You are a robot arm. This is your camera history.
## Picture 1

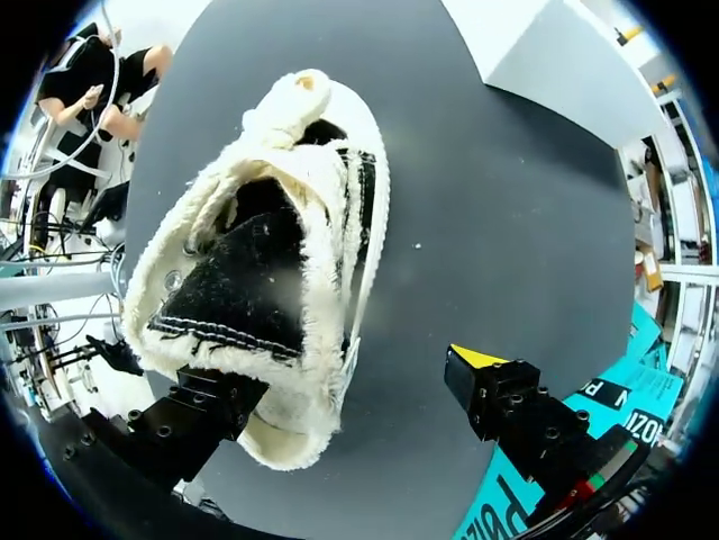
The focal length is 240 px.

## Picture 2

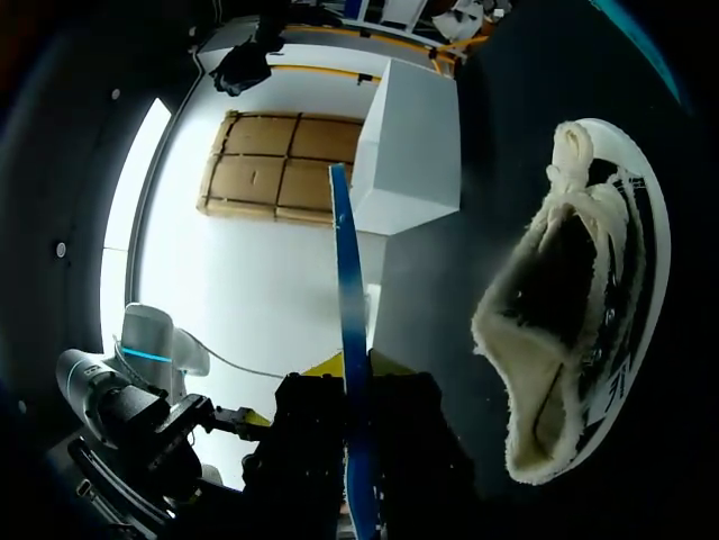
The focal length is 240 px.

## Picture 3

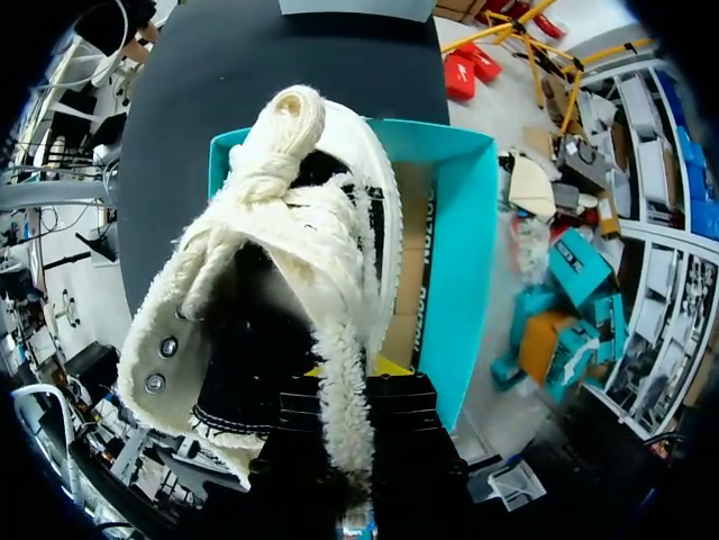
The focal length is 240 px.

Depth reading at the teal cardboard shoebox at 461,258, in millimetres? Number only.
274
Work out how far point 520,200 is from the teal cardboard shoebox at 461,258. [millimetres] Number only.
1043
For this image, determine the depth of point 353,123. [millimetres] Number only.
109
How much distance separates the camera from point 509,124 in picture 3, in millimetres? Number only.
1022
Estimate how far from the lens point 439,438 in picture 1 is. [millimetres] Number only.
166
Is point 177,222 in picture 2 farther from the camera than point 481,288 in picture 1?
yep
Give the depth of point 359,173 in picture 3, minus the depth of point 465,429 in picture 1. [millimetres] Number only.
-67
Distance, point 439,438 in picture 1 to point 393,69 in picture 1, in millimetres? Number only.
339
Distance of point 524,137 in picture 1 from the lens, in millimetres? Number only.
163
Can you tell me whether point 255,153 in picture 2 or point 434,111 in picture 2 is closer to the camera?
point 434,111 in picture 2
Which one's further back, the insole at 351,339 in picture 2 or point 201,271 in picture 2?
point 201,271 in picture 2
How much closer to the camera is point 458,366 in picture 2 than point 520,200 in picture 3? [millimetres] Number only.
698
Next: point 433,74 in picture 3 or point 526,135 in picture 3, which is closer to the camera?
point 433,74 in picture 3
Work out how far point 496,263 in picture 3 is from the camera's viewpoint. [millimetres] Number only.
1130
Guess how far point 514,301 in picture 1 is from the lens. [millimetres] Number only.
165
